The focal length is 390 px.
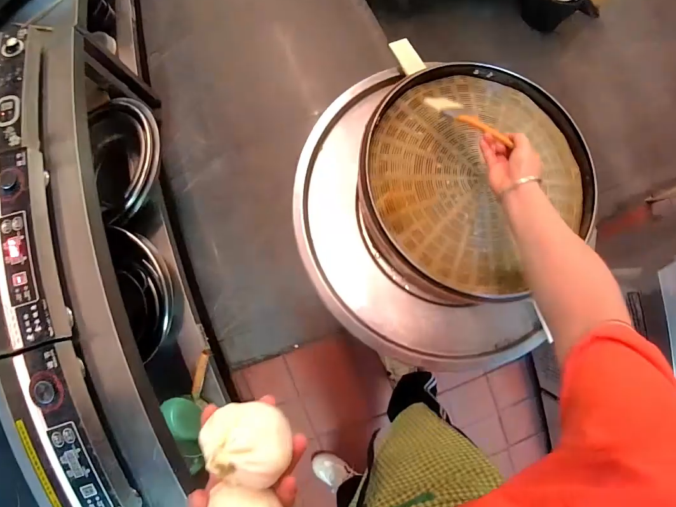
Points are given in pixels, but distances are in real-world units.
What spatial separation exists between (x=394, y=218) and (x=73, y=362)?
0.635 m

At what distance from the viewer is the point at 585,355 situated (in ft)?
0.829

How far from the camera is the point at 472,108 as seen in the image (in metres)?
0.632

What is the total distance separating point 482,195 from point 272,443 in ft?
1.740

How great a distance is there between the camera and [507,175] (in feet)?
1.508

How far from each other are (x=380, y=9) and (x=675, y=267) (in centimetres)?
135.0

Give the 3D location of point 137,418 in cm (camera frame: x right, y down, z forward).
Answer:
(-38.0, 30.5, 61.7)

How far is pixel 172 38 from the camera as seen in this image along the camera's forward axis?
1.307 metres

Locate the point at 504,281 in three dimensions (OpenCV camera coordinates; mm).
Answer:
(270, 44, 591)

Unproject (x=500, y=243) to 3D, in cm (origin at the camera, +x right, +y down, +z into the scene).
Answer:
(26.8, -1.8, 60.3)

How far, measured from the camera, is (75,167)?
2.157 ft

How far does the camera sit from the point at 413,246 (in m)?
0.612

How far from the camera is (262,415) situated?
24.3 cm

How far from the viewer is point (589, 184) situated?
1.898 ft

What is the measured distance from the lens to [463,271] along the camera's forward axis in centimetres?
59.9
